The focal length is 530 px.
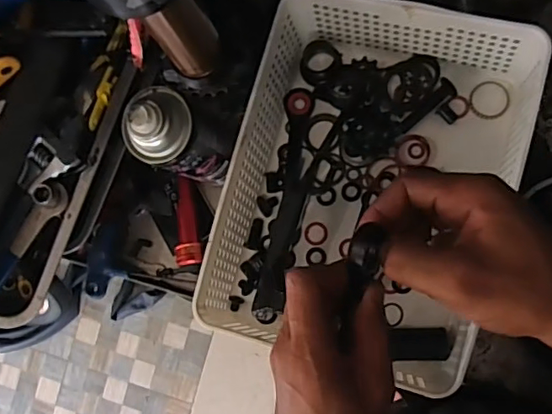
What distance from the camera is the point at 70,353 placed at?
5.137 ft

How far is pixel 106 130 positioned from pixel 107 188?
0.208 ft

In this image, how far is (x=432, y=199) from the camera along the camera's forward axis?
0.30 meters

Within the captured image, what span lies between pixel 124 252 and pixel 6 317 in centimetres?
14.0

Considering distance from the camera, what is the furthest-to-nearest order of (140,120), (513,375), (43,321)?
1. (43,321)
2. (513,375)
3. (140,120)

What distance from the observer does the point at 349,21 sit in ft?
1.81

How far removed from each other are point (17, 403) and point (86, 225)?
1.31m

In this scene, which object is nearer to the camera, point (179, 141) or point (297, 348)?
point (297, 348)

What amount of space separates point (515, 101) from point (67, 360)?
145.7 cm

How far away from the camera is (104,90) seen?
1.878 ft

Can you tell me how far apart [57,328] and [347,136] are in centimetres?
133.8

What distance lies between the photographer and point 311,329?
11.17 inches

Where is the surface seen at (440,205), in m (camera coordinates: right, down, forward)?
(0.091, 0.001, 0.292)

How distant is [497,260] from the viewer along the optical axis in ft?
0.86

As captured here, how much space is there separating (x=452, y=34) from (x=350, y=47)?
108 mm

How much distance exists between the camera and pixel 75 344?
157.7 centimetres

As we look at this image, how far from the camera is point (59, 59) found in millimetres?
575

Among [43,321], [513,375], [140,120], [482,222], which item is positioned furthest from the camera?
[43,321]

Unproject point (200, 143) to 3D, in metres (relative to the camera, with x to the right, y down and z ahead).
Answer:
(-0.065, -0.052, 0.482)

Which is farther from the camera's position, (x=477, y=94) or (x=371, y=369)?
(x=477, y=94)

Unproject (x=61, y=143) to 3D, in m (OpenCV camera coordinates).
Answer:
(-0.210, -0.058, 0.546)

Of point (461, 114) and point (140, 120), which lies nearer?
point (140, 120)

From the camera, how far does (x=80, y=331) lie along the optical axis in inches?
62.41
